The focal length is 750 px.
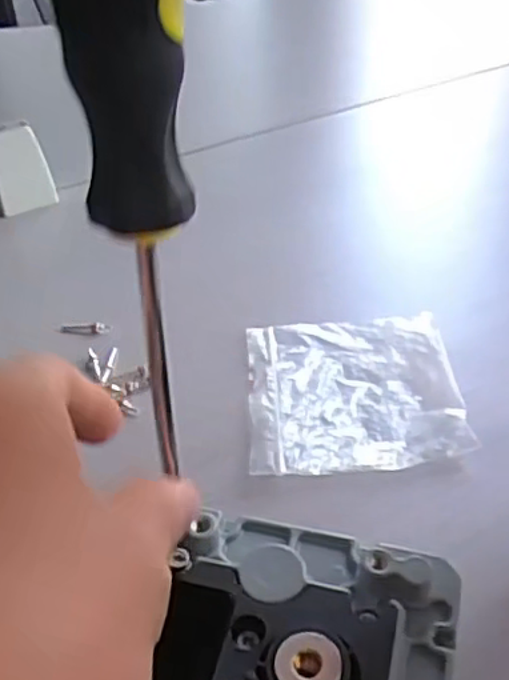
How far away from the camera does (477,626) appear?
28.4cm

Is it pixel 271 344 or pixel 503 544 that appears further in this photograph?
pixel 271 344

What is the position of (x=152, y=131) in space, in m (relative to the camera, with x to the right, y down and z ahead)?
(-0.021, -0.044, 0.155)

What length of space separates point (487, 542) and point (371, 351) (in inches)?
4.90

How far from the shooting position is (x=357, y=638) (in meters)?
0.22

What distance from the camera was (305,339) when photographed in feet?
1.36

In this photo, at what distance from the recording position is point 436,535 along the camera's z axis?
31.6 cm

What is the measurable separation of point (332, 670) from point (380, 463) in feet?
0.48

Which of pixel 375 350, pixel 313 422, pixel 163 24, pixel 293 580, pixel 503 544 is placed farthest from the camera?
pixel 375 350

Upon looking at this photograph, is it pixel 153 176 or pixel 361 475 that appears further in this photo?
pixel 361 475

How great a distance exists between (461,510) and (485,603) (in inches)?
1.72

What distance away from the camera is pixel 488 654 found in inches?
10.88

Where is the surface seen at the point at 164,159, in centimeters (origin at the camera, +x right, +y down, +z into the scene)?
(-1.9, -3.9, 15.9)

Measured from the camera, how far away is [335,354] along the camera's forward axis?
0.40 metres

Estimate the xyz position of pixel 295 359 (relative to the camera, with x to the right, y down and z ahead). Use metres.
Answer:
(0.022, 0.010, 0.399)

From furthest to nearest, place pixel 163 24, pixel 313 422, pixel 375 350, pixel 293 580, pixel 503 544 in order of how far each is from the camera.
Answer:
pixel 375 350
pixel 313 422
pixel 503 544
pixel 293 580
pixel 163 24

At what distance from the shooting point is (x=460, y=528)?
0.32m

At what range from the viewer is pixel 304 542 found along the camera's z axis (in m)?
0.27

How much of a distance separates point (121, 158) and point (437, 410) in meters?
0.25

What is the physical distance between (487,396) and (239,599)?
0.19 meters

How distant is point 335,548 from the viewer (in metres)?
0.26

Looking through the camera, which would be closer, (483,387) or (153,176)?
(153,176)

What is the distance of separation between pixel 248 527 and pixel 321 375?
0.13 m
